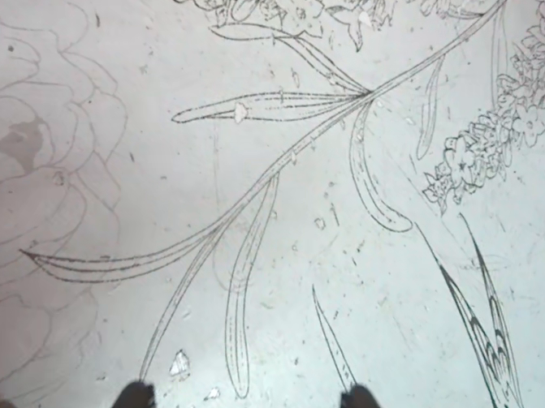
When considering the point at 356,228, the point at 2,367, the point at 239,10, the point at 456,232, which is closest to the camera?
the point at 2,367

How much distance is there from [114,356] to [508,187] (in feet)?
0.593

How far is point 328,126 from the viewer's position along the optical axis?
20.2 cm

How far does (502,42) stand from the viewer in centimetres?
25.5

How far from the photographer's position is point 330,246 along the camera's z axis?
20.1 cm

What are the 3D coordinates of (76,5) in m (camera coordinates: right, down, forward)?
(-0.059, -0.057, 0.156)

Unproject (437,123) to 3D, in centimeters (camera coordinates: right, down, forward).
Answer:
(6.9, -3.3, 23.1)

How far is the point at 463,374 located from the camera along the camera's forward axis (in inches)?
9.10

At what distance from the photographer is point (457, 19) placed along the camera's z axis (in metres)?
0.241

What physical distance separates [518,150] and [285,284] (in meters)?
0.136

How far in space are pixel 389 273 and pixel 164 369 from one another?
0.090m

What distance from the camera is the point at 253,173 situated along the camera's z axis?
185mm

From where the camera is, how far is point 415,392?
0.218 metres

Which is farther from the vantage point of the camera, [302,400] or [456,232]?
[456,232]

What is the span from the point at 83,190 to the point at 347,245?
96 millimetres

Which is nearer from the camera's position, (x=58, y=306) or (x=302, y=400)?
(x=58, y=306)

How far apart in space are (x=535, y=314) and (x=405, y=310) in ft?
0.249

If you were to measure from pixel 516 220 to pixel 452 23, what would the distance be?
0.286ft

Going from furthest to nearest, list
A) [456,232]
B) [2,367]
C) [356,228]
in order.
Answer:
1. [456,232]
2. [356,228]
3. [2,367]

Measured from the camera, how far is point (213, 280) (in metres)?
0.177

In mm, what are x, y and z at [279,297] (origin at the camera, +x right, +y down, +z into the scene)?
(2, 27, 190)

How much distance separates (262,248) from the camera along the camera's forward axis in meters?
0.186

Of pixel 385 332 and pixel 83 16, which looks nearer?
pixel 83 16
